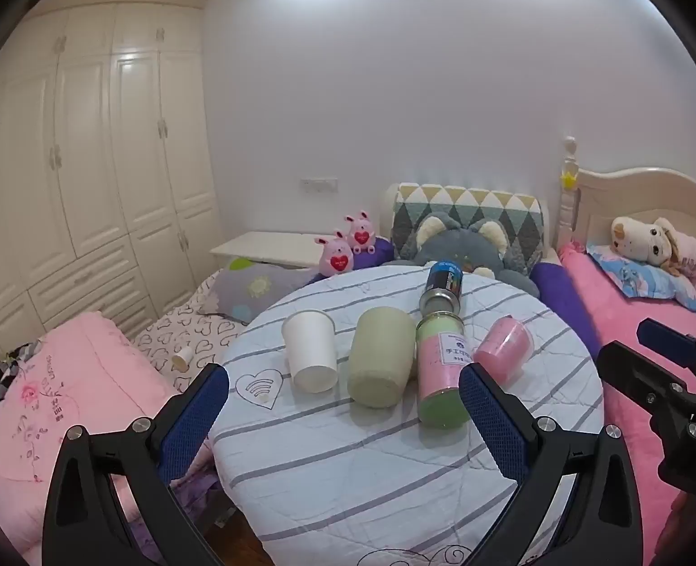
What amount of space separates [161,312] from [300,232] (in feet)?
3.78

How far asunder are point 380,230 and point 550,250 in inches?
31.91

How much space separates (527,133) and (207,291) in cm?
184.0

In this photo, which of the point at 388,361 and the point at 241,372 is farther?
the point at 241,372

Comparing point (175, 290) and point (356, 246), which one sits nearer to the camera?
point (356, 246)

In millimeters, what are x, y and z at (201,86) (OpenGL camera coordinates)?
(-1117, 1518, -1522)

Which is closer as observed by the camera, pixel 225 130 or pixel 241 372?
pixel 241 372

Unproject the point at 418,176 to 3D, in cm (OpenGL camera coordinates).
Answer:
(34.4, 52.0, -126.2)

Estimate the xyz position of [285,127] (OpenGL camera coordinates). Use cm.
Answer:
(-36.4, 92.7, -144.1)

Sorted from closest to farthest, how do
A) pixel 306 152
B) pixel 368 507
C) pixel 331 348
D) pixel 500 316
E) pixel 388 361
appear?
pixel 368 507, pixel 388 361, pixel 331 348, pixel 500 316, pixel 306 152

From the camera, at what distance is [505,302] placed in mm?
449

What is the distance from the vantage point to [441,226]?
40.56 inches

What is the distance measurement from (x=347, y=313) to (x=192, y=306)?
1237 millimetres

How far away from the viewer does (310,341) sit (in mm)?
319

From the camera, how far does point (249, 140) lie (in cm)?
159.1

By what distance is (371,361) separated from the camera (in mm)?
281

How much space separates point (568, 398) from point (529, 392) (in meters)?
0.06

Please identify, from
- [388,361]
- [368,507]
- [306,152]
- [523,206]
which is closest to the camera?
[368,507]

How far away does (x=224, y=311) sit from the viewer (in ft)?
4.09

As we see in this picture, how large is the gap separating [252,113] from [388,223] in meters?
1.18

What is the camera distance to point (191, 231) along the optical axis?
5.891ft

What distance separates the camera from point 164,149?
1437 millimetres

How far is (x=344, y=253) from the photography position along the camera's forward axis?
0.88 metres
